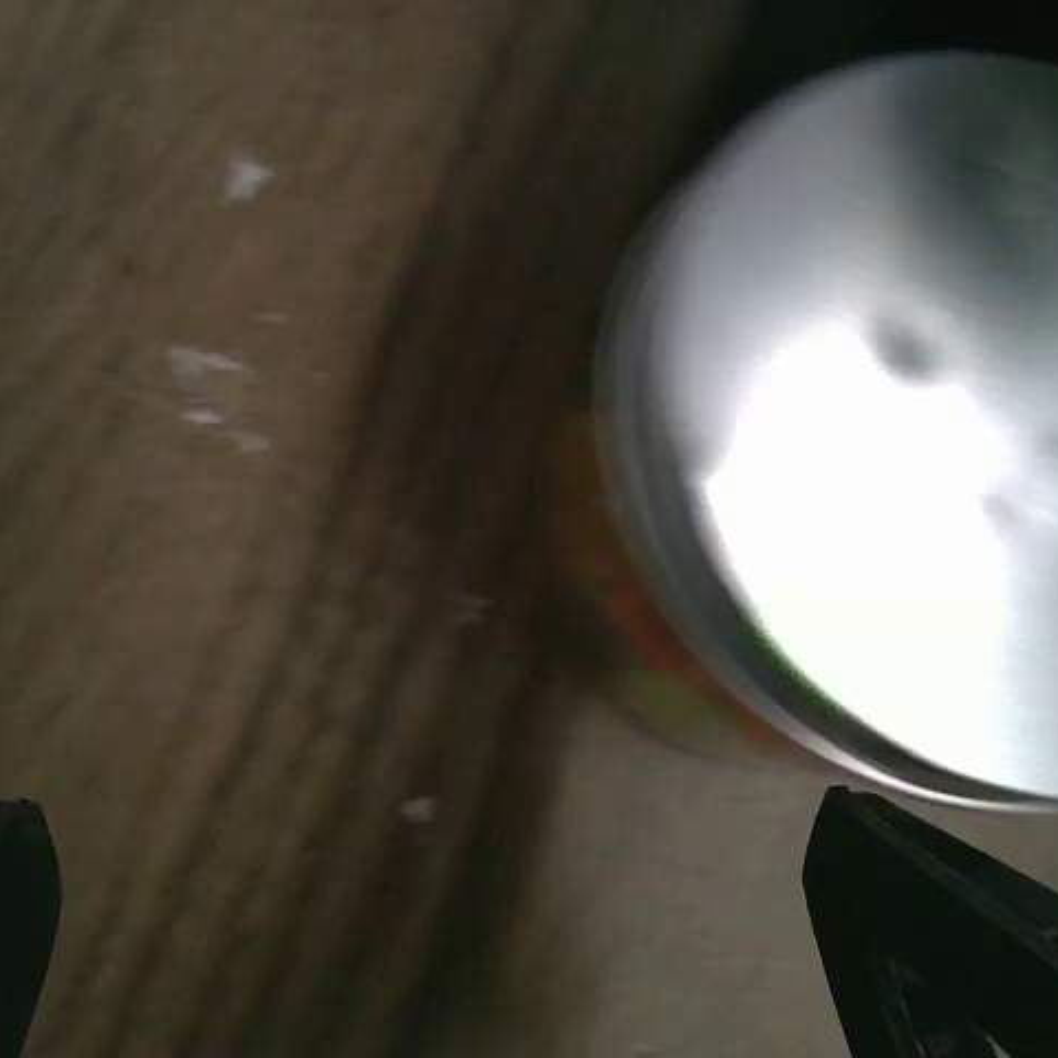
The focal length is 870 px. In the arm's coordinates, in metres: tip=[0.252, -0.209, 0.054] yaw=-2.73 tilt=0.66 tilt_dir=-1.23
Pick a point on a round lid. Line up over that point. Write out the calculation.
Round lid: pixel (871, 336)
Where the gripper would land: (418, 813)
Offset right in the image: about 0.044 m
Offset up in the image: about 0.051 m
Image right, in the arm's axes = (cos(yaw), sin(yaw)) = (cos(-2.73), sin(-2.73)) = (-0.916, -0.400)
Image up, in the arm's axes = (-sin(yaw), cos(yaw)) = (0.400, -0.916)
Move = offset right * image right + offset up * image up = 0.044 * (-0.916, -0.400) + 0.051 * (0.400, -0.916) = (-0.020, -0.064) m
Goal = tip + move = (0.252, -0.209) + (-0.020, -0.064) = (0.232, -0.273) m
Distance to move = sqrt((-0.020)^2 + (-0.064)^2) = 0.067 m
Lined up already (within 0.02 m)? 0.067 >= 0.02, so no
